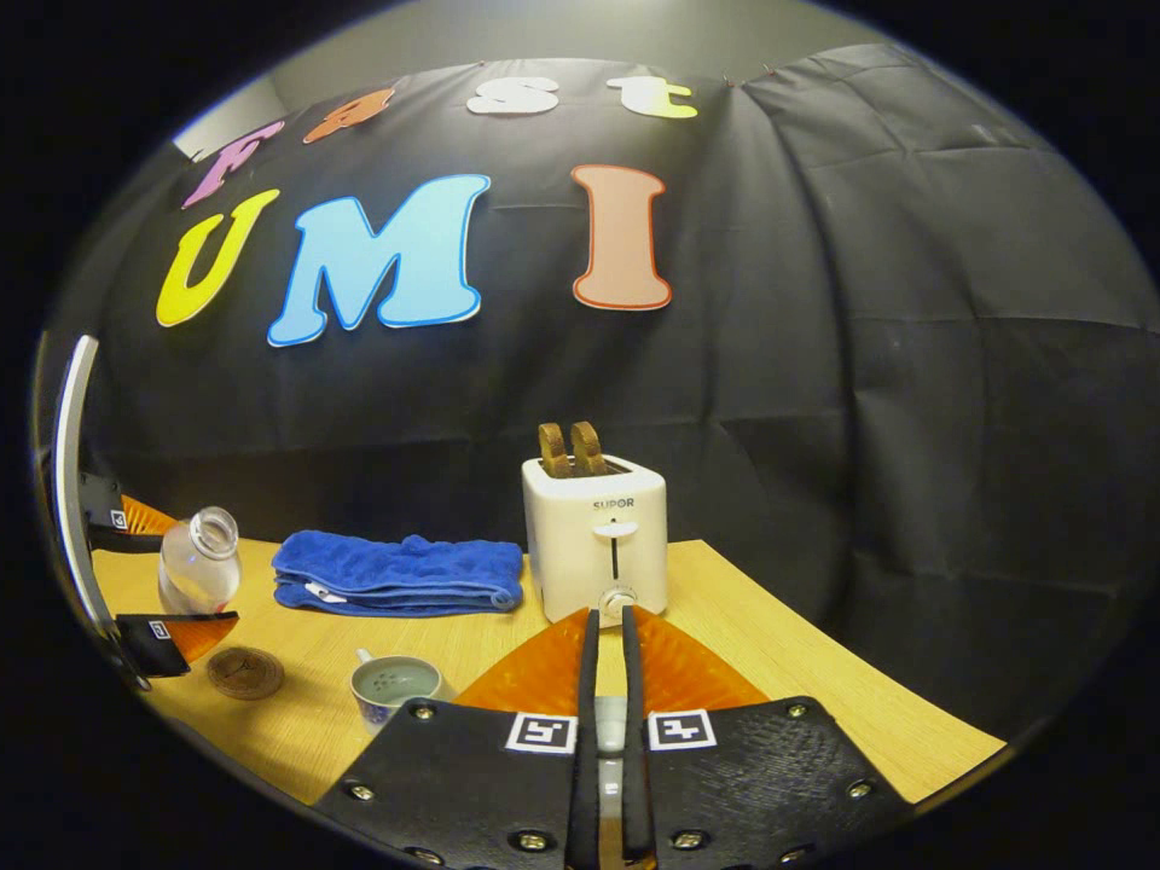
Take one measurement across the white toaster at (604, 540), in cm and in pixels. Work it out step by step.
Real size ≈ 12.3 cm
Edge pixels: (529, 544), (666, 537)
Apparent size = sqrt((666 - 529)^2 + (544 - 537)^2) = 137 px
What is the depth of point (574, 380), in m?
0.540
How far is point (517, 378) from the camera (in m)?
0.518
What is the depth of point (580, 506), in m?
0.308
